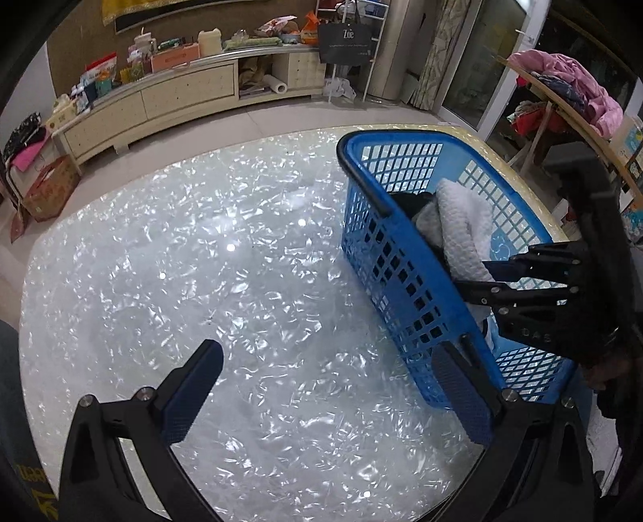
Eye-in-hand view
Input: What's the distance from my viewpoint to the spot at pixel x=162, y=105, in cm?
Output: Depth: 91.3 cm.
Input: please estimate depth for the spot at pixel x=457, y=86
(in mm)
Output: It's about 1452 mm away.
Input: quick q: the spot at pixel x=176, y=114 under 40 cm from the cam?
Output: No.
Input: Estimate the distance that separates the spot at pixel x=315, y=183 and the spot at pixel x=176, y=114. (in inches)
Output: Looks like 51.6 in.
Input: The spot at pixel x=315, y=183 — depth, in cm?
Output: 33.9 cm, roughly.
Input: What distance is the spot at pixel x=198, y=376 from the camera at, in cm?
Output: It's 8.1 cm away.
